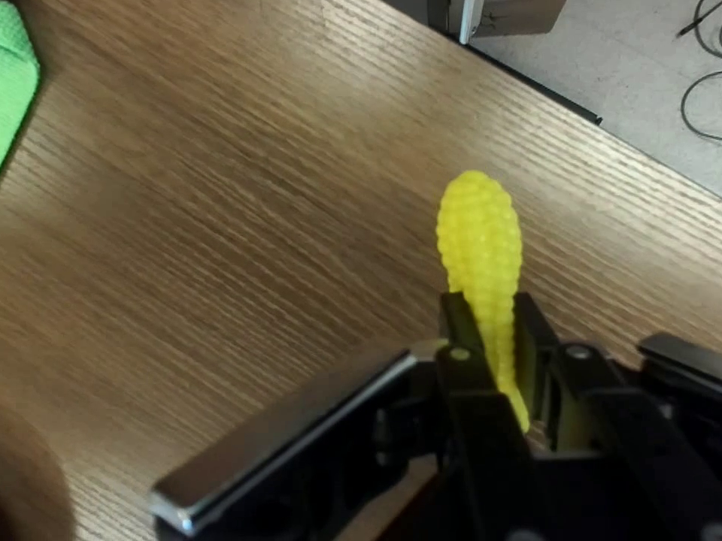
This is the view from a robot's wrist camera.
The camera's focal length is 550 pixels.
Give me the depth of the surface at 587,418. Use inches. 4.1 inches.
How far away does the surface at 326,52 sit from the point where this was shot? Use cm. 21.9 centimetres.
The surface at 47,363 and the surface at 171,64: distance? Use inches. 5.4 inches.
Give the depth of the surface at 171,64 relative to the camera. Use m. 0.230 metres.
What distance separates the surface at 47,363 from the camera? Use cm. 24.7 centimetres.
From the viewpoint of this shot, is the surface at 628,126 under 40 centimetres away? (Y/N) N.
